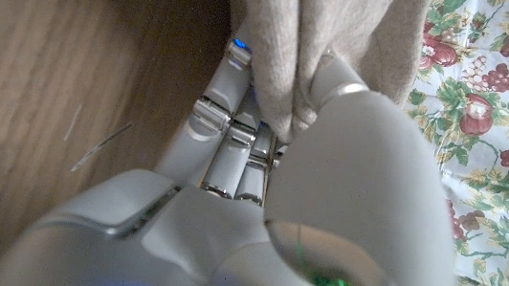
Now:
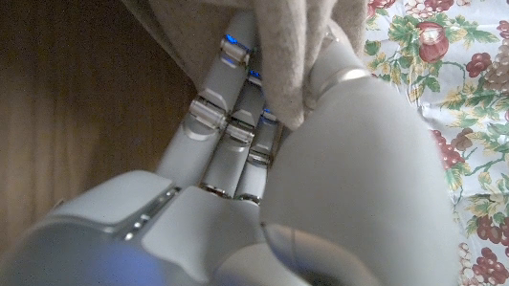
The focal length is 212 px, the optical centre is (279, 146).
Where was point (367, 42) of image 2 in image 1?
[414, 91]
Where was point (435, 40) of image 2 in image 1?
[480, 116]
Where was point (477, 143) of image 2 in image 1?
[485, 230]
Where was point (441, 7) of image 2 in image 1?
[497, 87]
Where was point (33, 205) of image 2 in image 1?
[112, 119]
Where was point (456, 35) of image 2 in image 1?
[503, 120]
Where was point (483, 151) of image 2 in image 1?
[487, 240]
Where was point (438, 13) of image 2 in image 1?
[492, 92]
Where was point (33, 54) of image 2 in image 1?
out of view
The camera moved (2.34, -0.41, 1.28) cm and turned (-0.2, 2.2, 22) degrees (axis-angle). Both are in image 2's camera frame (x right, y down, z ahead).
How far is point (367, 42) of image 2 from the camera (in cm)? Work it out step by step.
Same point in image 1: (414, 91)
Lens distortion: small, but non-square pixels can throw off triangulation
Depth: about 49.6 cm
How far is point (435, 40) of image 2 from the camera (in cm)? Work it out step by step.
Same point in image 1: (480, 116)
Lens distortion: small, but non-square pixels can throw off triangulation
Depth: about 46.3 cm
